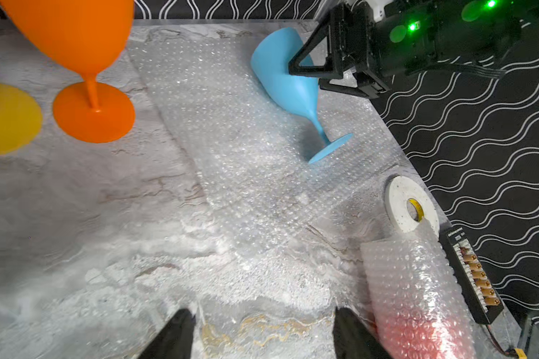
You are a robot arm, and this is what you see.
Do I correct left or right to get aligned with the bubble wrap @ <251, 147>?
left
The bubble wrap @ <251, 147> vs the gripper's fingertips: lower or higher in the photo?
higher
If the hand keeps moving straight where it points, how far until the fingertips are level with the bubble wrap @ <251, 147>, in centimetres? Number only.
26.6
